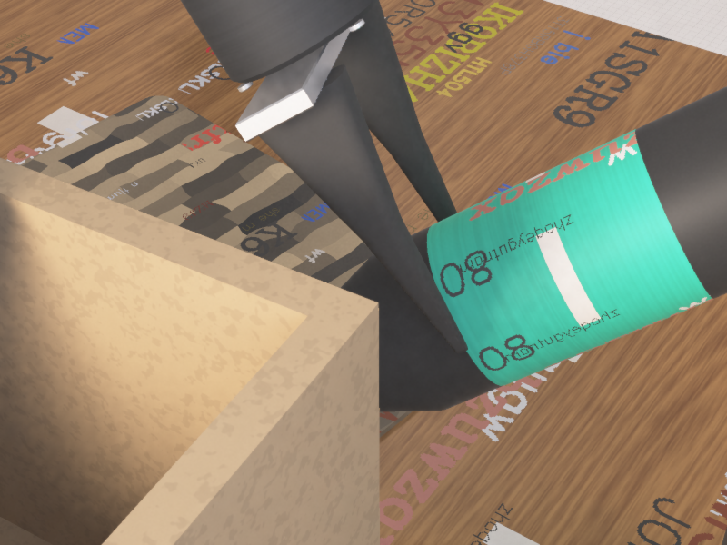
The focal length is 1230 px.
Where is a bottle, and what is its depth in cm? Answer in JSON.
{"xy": [562, 262], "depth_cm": 38.1}
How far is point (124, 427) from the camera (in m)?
0.368
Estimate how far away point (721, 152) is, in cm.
36.5
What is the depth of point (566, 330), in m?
0.390
